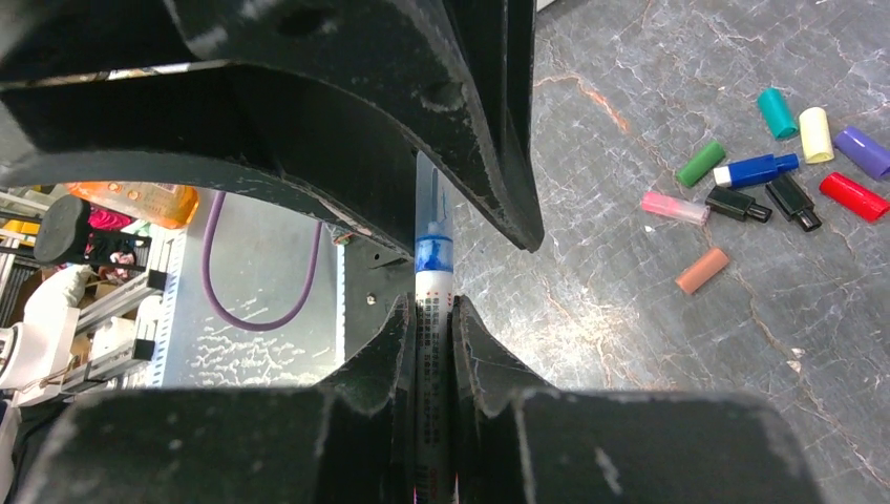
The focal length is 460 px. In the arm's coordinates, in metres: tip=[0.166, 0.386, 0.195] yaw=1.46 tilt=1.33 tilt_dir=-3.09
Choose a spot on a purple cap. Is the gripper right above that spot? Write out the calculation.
Purple cap: at (854, 144)
Where the gripper would land: (437, 304)
Gap right in the picture ≈ 0.156 m
Gap up in the picture ≈ 0.107 m
Picture right, in the arm's axes = (cos(yaw), sin(yaw)) = (cos(1.46), sin(1.46)) = (0.111, 0.994)
Picture up, in the arm's axes = (-sin(yaw), cos(yaw)) = (-0.994, 0.111)
Move = gap right * picture right + gap up * picture up = 0.156 * (0.111, 0.994) + 0.107 * (-0.994, 0.111) = (-0.089, 0.167) m
Target = tip + move = (0.166, 0.386) + (-0.089, 0.167) = (0.077, 0.553) m
Distance to move = sqrt((-0.089)^2 + 0.167^2) = 0.189 m
Lined up (within 0.02 m)? 0.189 >= 0.02, so no
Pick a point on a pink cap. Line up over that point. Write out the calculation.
Pink cap: at (684, 210)
Where the gripper would land: (437, 304)
Gap right in the picture ≈ 0.070 m
Gap up in the picture ≈ 0.092 m
Picture right, in the arm's axes = (cos(yaw), sin(yaw)) = (cos(1.46), sin(1.46)) = (0.111, 0.994)
Picture up, in the arm's axes = (-sin(yaw), cos(yaw)) = (-0.994, 0.111)
Move = gap right * picture right + gap up * picture up = 0.070 * (0.111, 0.994) + 0.092 * (-0.994, 0.111) = (-0.084, 0.080) m
Target = tip + move = (0.166, 0.386) + (-0.084, 0.080) = (0.082, 0.466) m
Distance to move = sqrt((-0.084)^2 + 0.080^2) = 0.116 m
Already lined up (within 0.02 m)? 0.116 >= 0.02, so no
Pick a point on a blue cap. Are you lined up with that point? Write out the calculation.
Blue cap: at (786, 162)
Where the gripper would land: (437, 304)
Gap right in the picture ≈ 0.126 m
Gap up in the picture ≈ 0.107 m
Picture right, in the arm's axes = (cos(yaw), sin(yaw)) = (cos(1.46), sin(1.46)) = (0.111, 0.994)
Picture up, in the arm's axes = (-sin(yaw), cos(yaw)) = (-0.994, 0.111)
Move = gap right * picture right + gap up * picture up = 0.126 * (0.111, 0.994) + 0.107 * (-0.994, 0.111) = (-0.092, 0.137) m
Target = tip + move = (0.166, 0.386) + (-0.092, 0.137) = (0.074, 0.523) m
Distance to move = sqrt((-0.092)^2 + 0.137^2) = 0.165 m
Lined up (within 0.02 m)? 0.165 >= 0.02, so no
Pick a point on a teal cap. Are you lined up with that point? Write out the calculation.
Teal cap: at (770, 102)
Where the gripper would land: (437, 304)
Gap right in the picture ≈ 0.128 m
Gap up in the picture ≈ 0.148 m
Picture right, in the arm's axes = (cos(yaw), sin(yaw)) = (cos(1.46), sin(1.46)) = (0.111, 0.994)
Picture up, in the arm's axes = (-sin(yaw), cos(yaw)) = (-0.994, 0.111)
Move = gap right * picture right + gap up * picture up = 0.128 * (0.111, 0.994) + 0.148 * (-0.994, 0.111) = (-0.133, 0.144) m
Target = tip + move = (0.166, 0.386) + (-0.133, 0.144) = (0.033, 0.530) m
Distance to move = sqrt((-0.133)^2 + 0.144^2) = 0.196 m
Lined up (within 0.02 m)? 0.196 >= 0.02, so no
